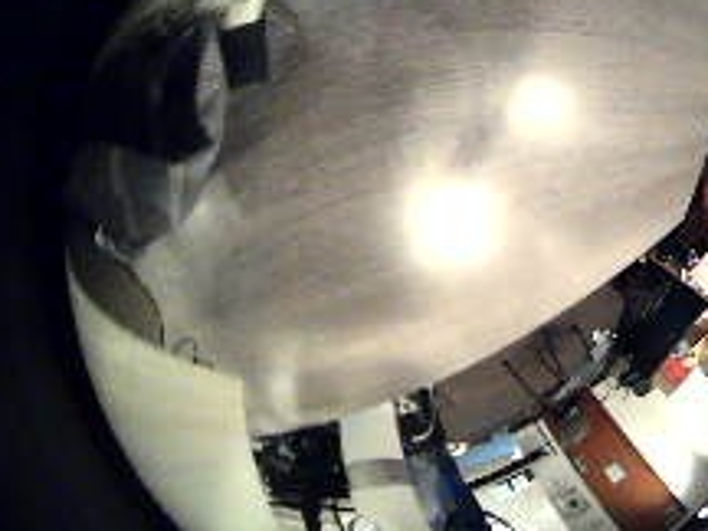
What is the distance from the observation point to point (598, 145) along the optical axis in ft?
0.311

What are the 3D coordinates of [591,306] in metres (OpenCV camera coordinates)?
(1.773, 0.431, 1.323)

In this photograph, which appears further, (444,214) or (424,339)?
(424,339)

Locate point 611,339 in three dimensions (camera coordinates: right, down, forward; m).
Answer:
(2.424, 0.949, 1.545)

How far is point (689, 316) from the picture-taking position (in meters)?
0.637

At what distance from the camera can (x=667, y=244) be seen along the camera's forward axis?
0.510 m

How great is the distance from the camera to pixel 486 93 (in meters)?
0.096

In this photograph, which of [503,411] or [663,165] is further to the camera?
[503,411]

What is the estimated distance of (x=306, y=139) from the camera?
126 millimetres

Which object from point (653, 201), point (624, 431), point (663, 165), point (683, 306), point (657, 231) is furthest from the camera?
point (624, 431)

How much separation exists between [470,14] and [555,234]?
165 mm

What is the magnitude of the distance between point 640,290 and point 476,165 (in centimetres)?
198.0

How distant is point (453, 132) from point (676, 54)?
213mm

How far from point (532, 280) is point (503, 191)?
0.319 feet

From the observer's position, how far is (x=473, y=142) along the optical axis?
0.114 meters

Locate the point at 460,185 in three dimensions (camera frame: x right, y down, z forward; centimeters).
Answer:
(5.8, -4.7, 13.0)

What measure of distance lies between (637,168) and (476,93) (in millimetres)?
165

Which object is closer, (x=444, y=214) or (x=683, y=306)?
(x=444, y=214)

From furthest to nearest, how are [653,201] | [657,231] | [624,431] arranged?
[624,431] > [657,231] > [653,201]

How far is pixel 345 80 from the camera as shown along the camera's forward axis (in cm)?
10.6

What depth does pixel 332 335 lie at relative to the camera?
21.5cm

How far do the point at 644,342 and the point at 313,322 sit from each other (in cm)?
278.8

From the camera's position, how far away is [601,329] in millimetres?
1562
